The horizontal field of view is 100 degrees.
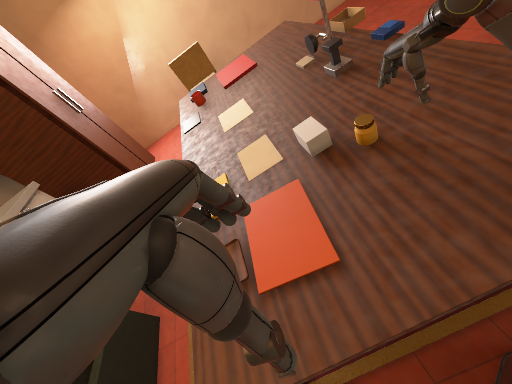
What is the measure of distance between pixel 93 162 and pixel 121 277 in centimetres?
332.1

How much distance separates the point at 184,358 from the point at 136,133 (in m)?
4.05

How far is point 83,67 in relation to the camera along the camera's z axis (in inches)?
133.27

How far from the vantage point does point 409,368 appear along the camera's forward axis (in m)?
0.93

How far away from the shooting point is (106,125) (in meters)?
3.01

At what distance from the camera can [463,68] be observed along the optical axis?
74.2cm

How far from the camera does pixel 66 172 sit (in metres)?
2.67

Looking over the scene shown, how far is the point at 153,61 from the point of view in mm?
3585

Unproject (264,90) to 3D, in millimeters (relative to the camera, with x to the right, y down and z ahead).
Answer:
(57, -675, 1425)

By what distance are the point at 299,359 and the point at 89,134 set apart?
10.426ft

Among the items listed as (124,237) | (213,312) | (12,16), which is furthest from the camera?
(12,16)

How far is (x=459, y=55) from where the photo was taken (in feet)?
2.57

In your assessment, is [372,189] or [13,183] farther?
[13,183]

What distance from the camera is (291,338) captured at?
526mm

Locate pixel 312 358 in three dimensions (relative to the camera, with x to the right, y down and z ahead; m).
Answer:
(0.127, 0.376, 0.483)

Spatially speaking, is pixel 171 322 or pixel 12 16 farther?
pixel 12 16

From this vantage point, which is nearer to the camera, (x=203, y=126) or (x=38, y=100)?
(x=203, y=126)

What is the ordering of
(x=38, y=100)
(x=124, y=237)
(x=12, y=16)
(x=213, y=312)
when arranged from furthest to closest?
(x=12, y=16) > (x=38, y=100) > (x=213, y=312) > (x=124, y=237)

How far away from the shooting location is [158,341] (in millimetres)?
1617

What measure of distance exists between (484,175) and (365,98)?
52.1cm

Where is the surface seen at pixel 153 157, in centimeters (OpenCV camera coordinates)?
(-176.8, -59.5, 369.7)

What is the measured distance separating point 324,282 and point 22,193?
2.71 meters

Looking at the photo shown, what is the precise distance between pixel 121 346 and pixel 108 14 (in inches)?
163.42
